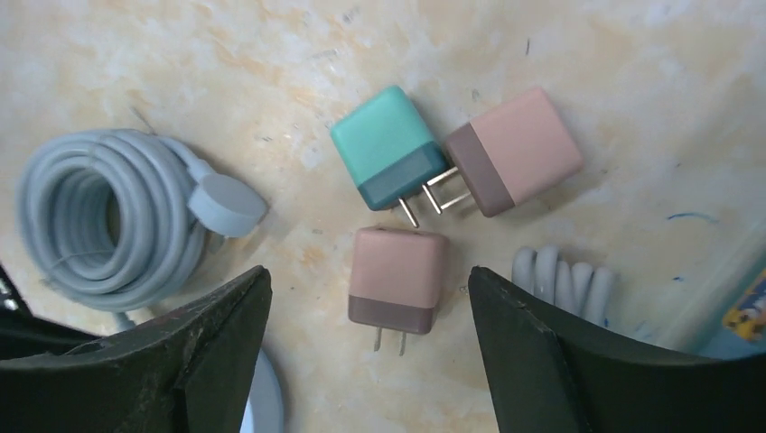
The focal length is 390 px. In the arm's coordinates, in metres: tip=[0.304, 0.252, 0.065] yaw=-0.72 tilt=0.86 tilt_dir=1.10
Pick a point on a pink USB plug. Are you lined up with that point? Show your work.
Pink USB plug: at (400, 256)
Going straight down, the gripper lands at: (392, 261)
Gap right in the picture: about 0.004 m
Gap up in the picture: about 0.002 m
Picture right, in the arm's axes = (cos(yaw), sin(yaw)) = (cos(-0.72), sin(-0.72)) = (0.752, -0.659)
Picture up, in the arm's axes = (-sin(yaw), cos(yaw)) = (0.659, 0.752)
Move = gap right * picture right + gap up * picture up = 0.004 * (0.752, -0.659) + 0.002 * (0.659, 0.752) = (0.004, -0.001) m
Target = tip + move = (0.304, 0.252) + (0.004, -0.001) = (0.308, 0.251) m
Distance to move = sqrt(0.004^2 + (-0.001)^2) = 0.004 m
Lined up (within 0.02 m)? 0.004 < 0.02, so yes
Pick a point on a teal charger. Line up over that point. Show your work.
Teal charger: at (384, 140)
Going straight down, the gripper lands at: (392, 261)
Gap right in the picture: about -0.004 m
Gap up in the picture: about 0.055 m
Picture right, in the arm's axes = (cos(yaw), sin(yaw)) = (cos(-0.72), sin(-0.72)) = (0.752, -0.659)
Picture up, in the arm's axes = (-sin(yaw), cos(yaw)) = (0.659, 0.752)
Move = gap right * picture right + gap up * picture up = -0.004 * (0.752, -0.659) + 0.055 * (0.659, 0.752) = (0.033, 0.044) m
Target = tip + move = (0.304, 0.252) + (0.033, 0.044) = (0.337, 0.296) m
Distance to move = sqrt(0.033^2 + 0.044^2) = 0.055 m
Lined up before moving (within 0.02 m)? 0.055 >= 0.02, so no
